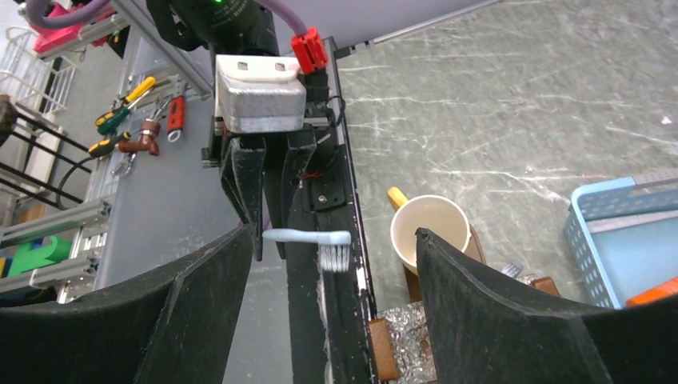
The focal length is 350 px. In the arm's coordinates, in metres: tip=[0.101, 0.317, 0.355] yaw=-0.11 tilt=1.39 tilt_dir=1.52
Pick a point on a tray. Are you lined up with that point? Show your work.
Tray: pixel (622, 220)
Spot straight below the gripper: (422, 331)
Gap right in the image ≈ 0.254 m
Gap up in the image ≈ 0.118 m
Image right, in the arm's axes = (cos(yaw), sin(yaw)) = (cos(-0.11), sin(-0.11)) = (0.994, -0.110)
Image up, in the arm's axes = (-sin(yaw), cos(yaw)) = (0.110, 0.994)
Move = gap right · image right + gap up · image up = 0.254 · (0.994, -0.110) + 0.118 · (0.110, 0.994) = (0.265, 0.089) m
Goal = tip + move = (0.101, 0.317) + (0.265, 0.089) = (0.366, 0.406) m
Length of the move = √(0.265² + 0.089²) = 0.280 m
Lined up (within 0.02 m)? 0.280 ≥ 0.02, so no
